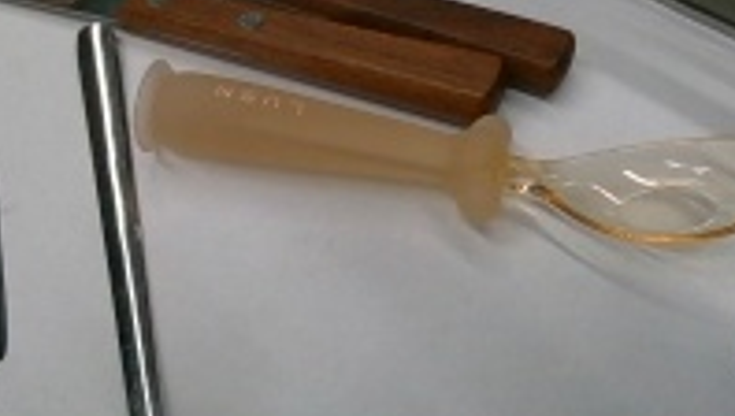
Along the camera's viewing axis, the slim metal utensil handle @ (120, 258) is 16.2 cm out.
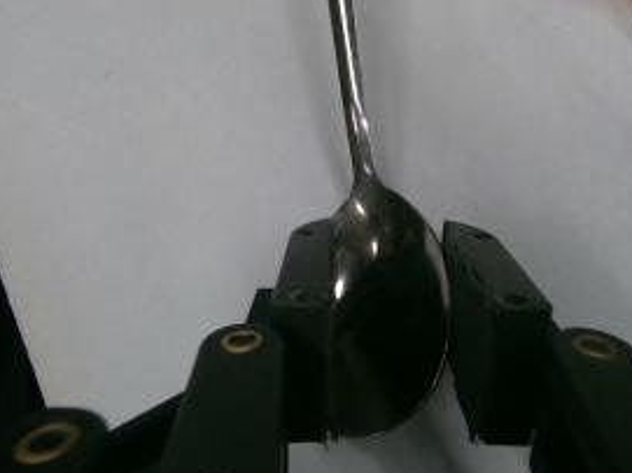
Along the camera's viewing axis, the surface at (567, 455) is 6.3 cm out.
